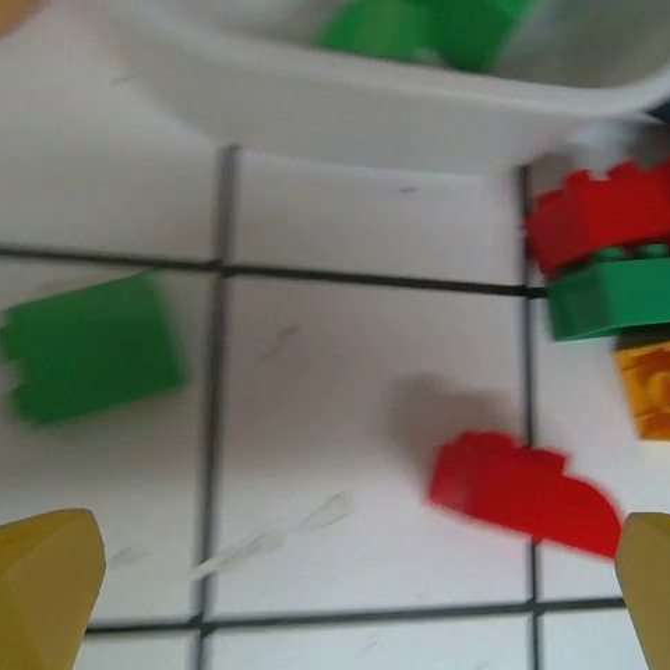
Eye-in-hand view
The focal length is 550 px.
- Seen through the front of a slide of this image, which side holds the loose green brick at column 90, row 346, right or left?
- Left
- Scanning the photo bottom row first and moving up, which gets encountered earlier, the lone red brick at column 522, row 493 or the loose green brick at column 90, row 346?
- The lone red brick
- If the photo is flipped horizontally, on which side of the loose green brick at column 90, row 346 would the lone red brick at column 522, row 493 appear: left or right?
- Left
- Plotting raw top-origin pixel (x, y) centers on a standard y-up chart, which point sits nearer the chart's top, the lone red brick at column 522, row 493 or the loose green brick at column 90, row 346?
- The lone red brick
